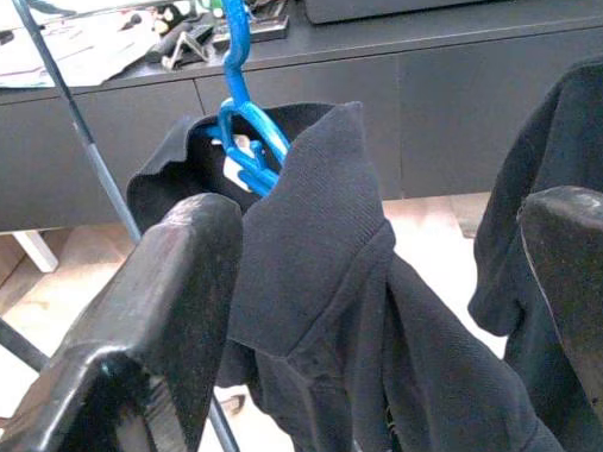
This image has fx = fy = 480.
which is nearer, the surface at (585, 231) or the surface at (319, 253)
the surface at (585, 231)
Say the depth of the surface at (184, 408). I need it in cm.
6.8 cm
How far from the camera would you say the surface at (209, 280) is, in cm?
7.8 cm
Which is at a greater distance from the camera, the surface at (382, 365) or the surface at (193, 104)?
the surface at (193, 104)
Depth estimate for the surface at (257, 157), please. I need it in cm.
23.2 cm
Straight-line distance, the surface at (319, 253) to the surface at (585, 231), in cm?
9.3 cm
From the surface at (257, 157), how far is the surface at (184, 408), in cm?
17.4 cm
